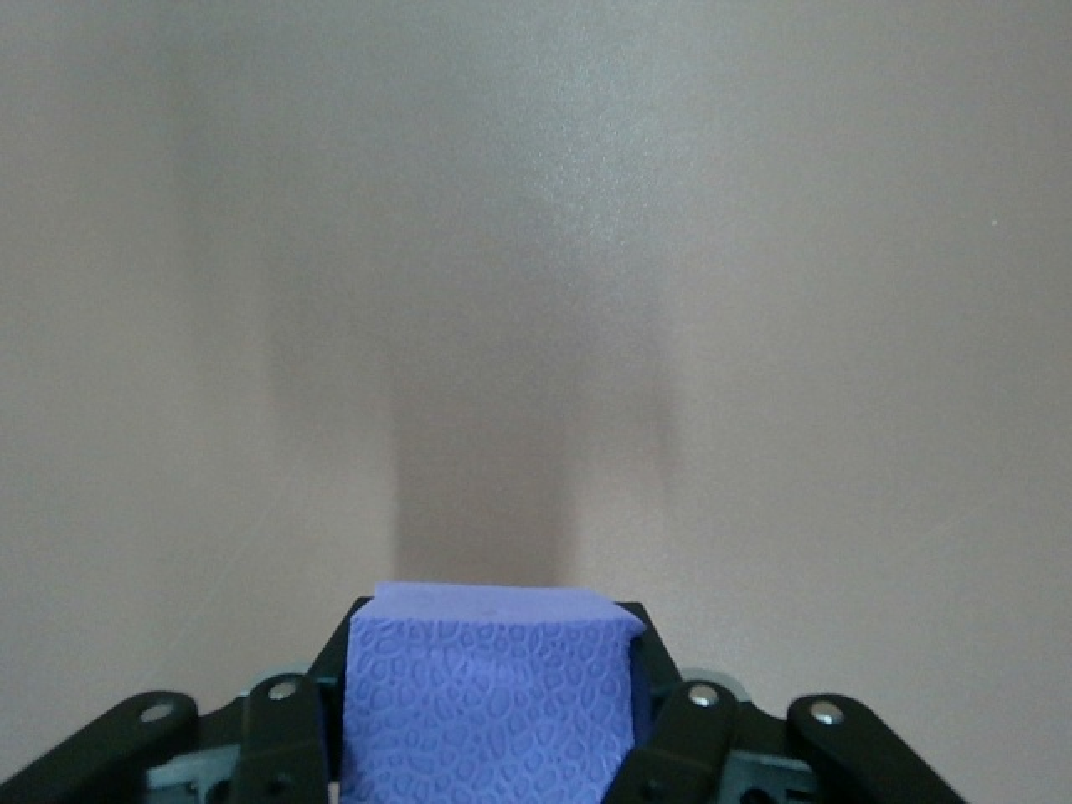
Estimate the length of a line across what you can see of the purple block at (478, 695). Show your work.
Real size ~ 5.6 cm
Edge pixels: (346, 692), (632, 699)
Size in the image = sqrt((632 - 346)**2 + (699 - 692)**2) = 286 px
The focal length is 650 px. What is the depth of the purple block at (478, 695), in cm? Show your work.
Distance = focal length * real size / size in the image = 650 * 5.6 / 286 = 12.7 cm
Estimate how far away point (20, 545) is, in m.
0.25
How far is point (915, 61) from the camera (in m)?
0.24
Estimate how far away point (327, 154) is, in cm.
24.9
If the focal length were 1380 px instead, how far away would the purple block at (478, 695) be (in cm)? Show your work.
Distance = focal length * real size / size in the image = 1380 * 5.6 / 286 = 27.0 cm
